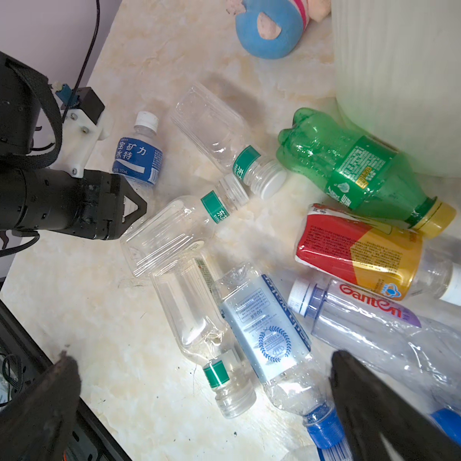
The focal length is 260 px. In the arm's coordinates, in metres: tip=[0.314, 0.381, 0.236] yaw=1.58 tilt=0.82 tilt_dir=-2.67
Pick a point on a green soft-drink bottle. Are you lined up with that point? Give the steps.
Green soft-drink bottle: at (362, 171)
Where the gripper would land if lowered vertically: (278, 319)
Error right in the picture ≈ 0.081 m
Error up in the picture ≈ 0.118 m
Picture right, in the arm's axes = (cos(yaw), sin(yaw)) = (cos(1.58), sin(1.58)) = (-0.009, 1.000)
Picture up, in the arm's axes = (-sin(yaw), cos(yaw)) = (-1.000, -0.009)
Move = error right × picture right + error up × picture up = 0.081 × (-0.009, 1.000) + 0.118 × (-1.000, -0.009) = (-0.119, 0.080) m
Target = tip + move = (0.314, 0.381) + (-0.119, 0.080) = (0.195, 0.461) m
Length of the move = √((-0.119)² + 0.080²) = 0.143 m
Lined up (within 0.02 m)? 0.143 ≥ 0.02, so no
